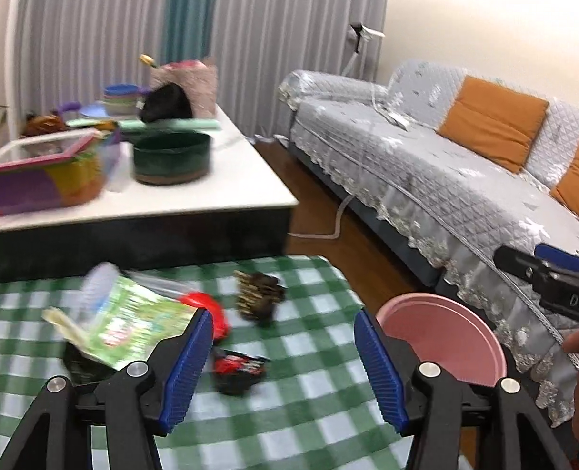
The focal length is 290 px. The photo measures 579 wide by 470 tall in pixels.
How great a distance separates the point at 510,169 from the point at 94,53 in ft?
8.40

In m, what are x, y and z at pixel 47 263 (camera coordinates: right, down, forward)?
(-0.360, 0.041, 0.326)

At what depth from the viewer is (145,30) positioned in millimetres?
1493

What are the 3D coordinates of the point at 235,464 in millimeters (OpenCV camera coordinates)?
(-48, 208, 203)

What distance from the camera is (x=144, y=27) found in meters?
1.48

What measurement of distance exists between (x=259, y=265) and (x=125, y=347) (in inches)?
9.57

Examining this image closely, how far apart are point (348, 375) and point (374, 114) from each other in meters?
1.46

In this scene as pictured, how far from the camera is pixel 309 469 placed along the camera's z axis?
206mm

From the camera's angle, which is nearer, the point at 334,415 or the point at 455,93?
the point at 334,415

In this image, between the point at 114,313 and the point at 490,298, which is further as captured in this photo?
the point at 490,298

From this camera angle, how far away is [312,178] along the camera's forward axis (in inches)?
65.04

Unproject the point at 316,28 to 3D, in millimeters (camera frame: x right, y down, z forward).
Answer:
(218, -1626, 1883)

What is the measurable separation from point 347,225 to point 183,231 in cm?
92.6

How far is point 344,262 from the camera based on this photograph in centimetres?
100.6

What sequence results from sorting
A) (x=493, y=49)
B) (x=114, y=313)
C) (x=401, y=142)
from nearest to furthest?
(x=114, y=313) → (x=401, y=142) → (x=493, y=49)

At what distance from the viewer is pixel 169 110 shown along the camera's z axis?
0.66 m

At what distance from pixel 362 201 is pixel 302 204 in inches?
12.11

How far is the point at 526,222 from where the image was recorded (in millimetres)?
524

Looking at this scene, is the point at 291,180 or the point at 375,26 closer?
the point at 291,180

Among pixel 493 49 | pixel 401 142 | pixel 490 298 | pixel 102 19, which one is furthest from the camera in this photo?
pixel 102 19

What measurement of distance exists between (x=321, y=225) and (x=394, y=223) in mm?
337

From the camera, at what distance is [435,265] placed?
79.0 centimetres

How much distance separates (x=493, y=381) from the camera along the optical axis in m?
0.35
